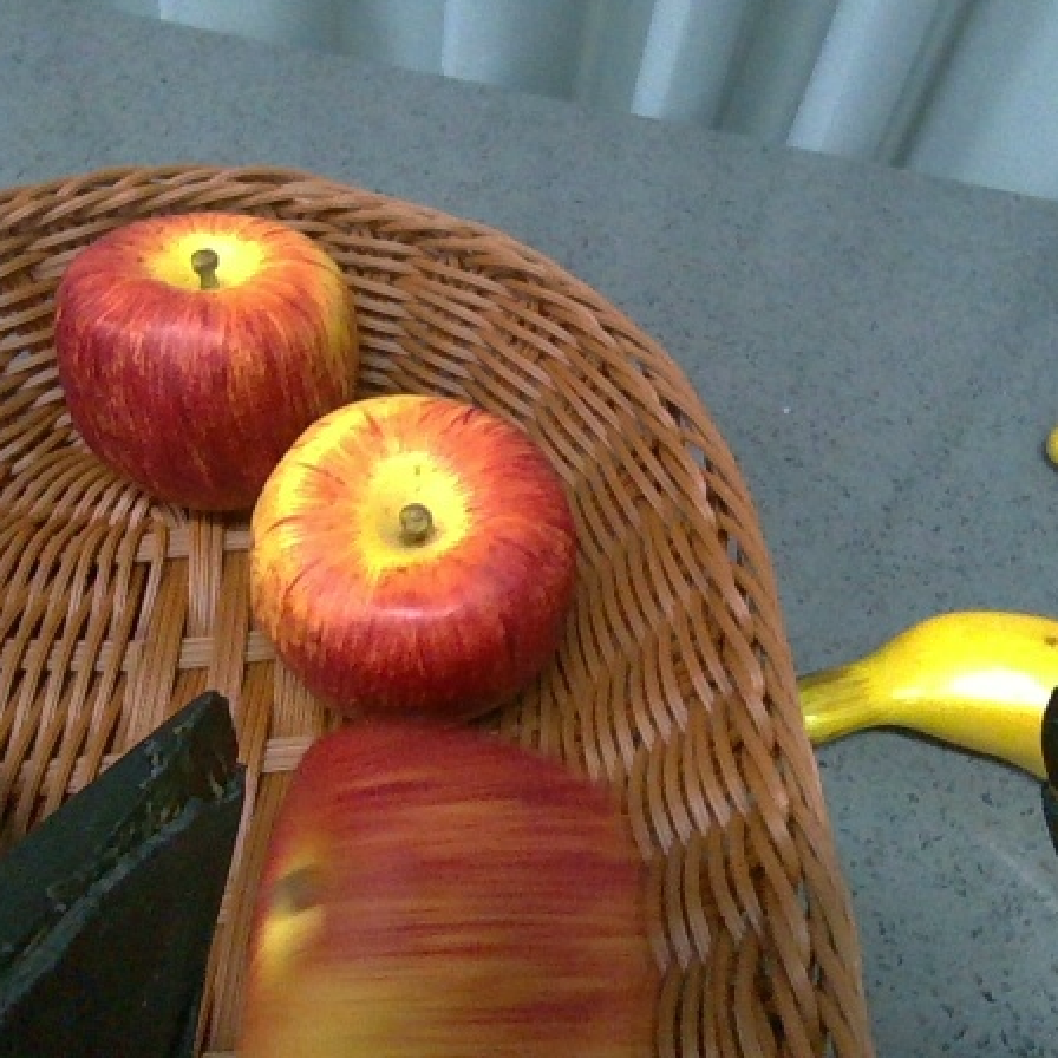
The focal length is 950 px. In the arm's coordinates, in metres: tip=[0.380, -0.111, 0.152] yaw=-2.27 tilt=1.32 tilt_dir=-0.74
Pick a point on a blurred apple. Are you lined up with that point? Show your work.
Blurred apple: pixel (447, 903)
Spot straight below the gripper: (469, 1049)
Gap right in the image ≈ -0.011 m
Gap up in the image ≈ 0.004 m
Image right, in the arm's axes = (cos(yaw), sin(yaw)) = (cos(-2.27), sin(-2.27)) = (-0.644, -0.765)
Image up, in the arm's axes = (-sin(yaw), cos(yaw)) = (0.765, -0.644)
Move = gap right × image right + gap up × image up = -0.011 × (-0.644, -0.765) + 0.004 × (0.765, -0.644) = (0.010, 0.006) m
New position = tip + move = (0.380, -0.111) + (0.010, 0.006) = (0.390, -0.105) m
Distance to move = √(0.010² + 0.006²) = 0.012 m
Lined up (within 0.02 m)? 0.012 < 0.02, so yes
